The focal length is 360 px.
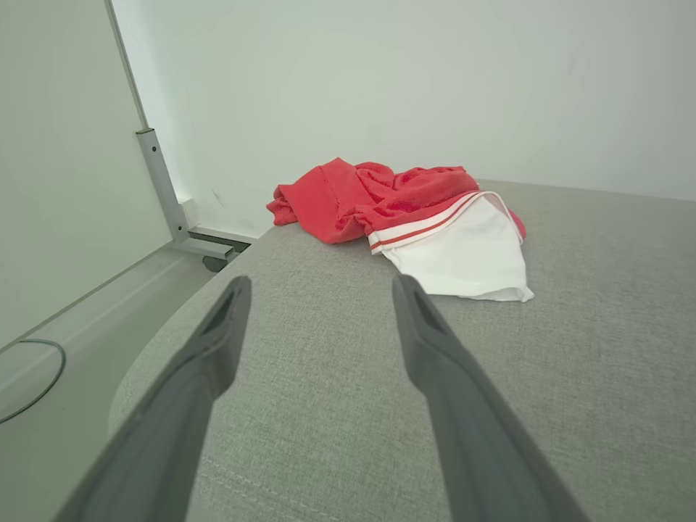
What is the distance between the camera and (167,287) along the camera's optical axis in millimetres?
1119

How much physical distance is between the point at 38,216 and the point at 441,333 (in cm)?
88.4

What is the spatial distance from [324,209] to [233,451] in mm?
283

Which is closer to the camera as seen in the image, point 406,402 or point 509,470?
point 509,470

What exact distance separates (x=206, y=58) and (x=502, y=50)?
0.620m

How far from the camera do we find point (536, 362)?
247mm

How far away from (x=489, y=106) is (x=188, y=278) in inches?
38.25

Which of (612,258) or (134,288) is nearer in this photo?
(612,258)

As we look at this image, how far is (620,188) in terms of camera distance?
2.079ft

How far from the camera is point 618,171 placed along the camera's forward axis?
0.624 m

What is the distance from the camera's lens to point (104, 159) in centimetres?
77.1

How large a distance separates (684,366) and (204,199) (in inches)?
40.43

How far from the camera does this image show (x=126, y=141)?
0.812 meters

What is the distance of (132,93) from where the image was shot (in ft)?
2.628

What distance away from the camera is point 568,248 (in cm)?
34.4

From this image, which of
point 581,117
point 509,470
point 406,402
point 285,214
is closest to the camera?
point 509,470

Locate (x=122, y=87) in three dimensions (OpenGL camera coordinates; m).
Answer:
(-0.518, 0.402, -0.778)

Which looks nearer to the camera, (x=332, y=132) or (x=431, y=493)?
(x=431, y=493)

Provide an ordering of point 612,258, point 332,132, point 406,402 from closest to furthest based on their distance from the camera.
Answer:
point 406,402, point 612,258, point 332,132

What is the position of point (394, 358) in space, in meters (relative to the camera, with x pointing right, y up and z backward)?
(0.033, -0.071, -0.256)

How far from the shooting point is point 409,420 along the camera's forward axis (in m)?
0.219

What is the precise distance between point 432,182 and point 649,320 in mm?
201

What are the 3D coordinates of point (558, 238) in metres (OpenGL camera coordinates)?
(0.204, 0.021, -0.359)
